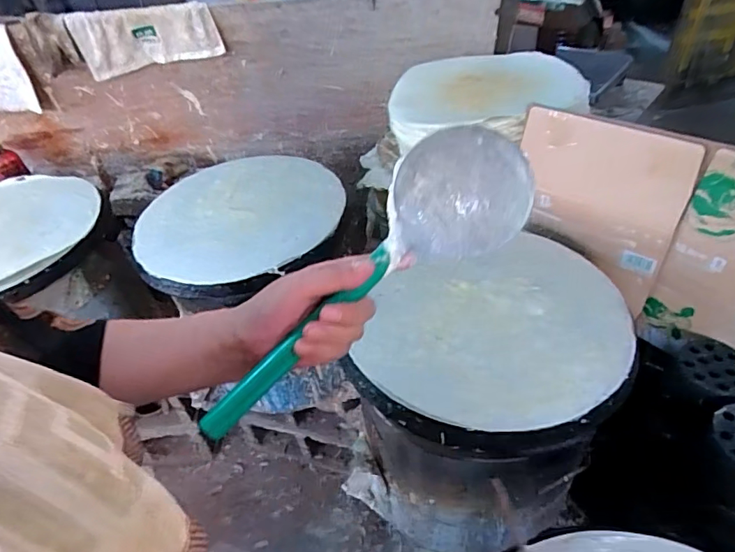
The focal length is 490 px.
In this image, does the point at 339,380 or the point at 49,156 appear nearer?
the point at 339,380

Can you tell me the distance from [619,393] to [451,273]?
0.253 meters

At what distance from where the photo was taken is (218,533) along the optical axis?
4.071 ft

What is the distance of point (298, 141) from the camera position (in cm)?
145.6

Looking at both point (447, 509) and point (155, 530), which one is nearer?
point (155, 530)

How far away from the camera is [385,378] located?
573mm

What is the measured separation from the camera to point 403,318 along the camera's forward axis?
2.088ft

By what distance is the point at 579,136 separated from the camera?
0.727 meters

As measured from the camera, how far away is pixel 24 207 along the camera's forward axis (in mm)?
972

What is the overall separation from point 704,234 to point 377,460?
1.871ft

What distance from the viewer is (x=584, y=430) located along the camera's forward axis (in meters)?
0.536

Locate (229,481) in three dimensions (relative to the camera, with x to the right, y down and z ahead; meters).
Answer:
(-0.389, 0.581, 1.369)

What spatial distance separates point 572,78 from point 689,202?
0.431 metres

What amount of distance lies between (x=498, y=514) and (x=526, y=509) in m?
0.063

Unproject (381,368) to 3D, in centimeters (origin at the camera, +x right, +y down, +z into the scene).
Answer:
(1.7, 11.1, 58.4)

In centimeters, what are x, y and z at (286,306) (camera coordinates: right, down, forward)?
(-5.9, 2.2, 35.3)

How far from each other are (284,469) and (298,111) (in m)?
1.020

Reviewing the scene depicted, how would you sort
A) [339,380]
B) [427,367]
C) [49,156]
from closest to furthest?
[427,367]
[339,380]
[49,156]

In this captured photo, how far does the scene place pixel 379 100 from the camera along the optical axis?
4.586 ft

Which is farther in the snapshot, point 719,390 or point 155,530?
point 719,390

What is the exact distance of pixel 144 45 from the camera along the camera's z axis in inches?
46.66

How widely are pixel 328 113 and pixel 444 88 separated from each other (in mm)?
471

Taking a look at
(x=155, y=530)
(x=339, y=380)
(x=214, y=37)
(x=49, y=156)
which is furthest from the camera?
(x=49, y=156)
